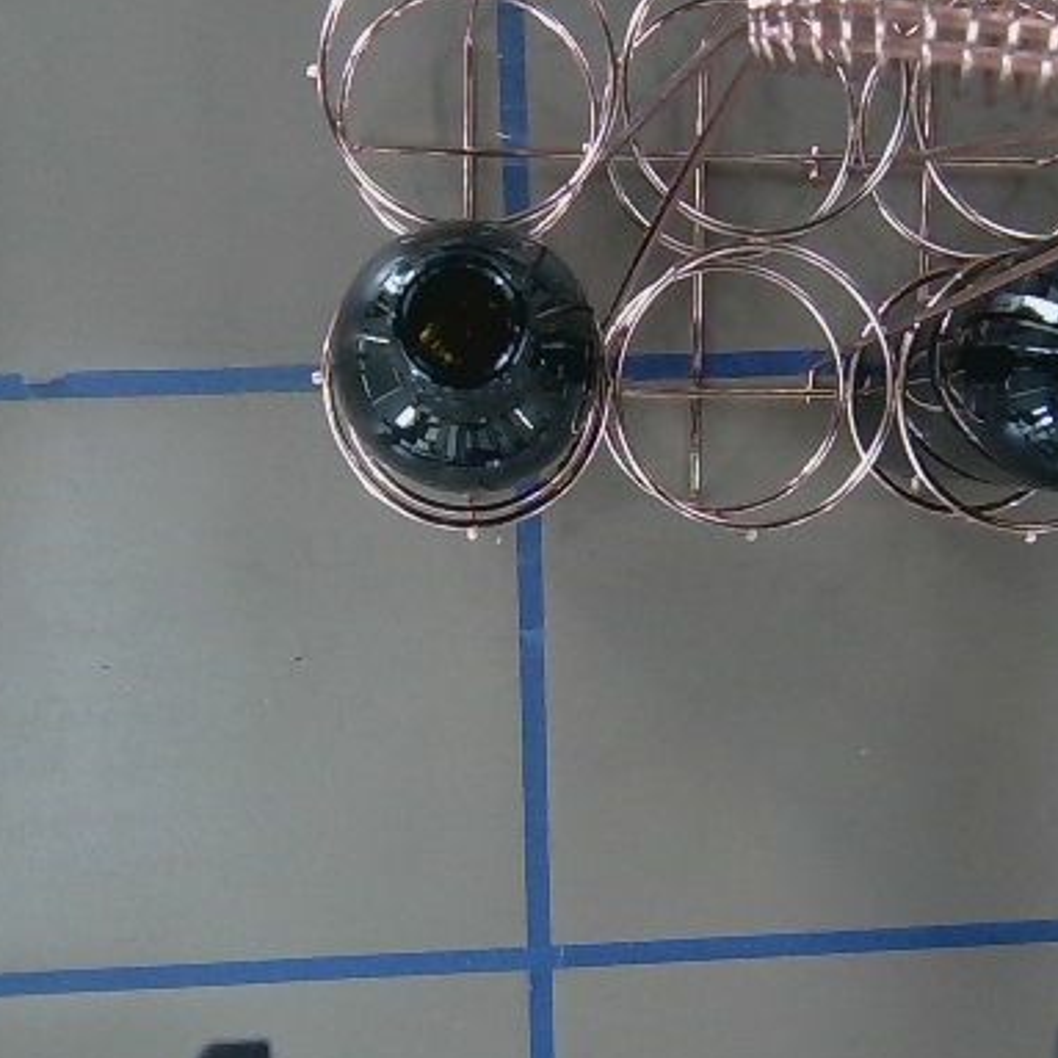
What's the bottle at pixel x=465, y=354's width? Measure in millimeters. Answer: about 73 mm
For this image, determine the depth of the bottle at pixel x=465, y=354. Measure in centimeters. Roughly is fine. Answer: about 24 cm
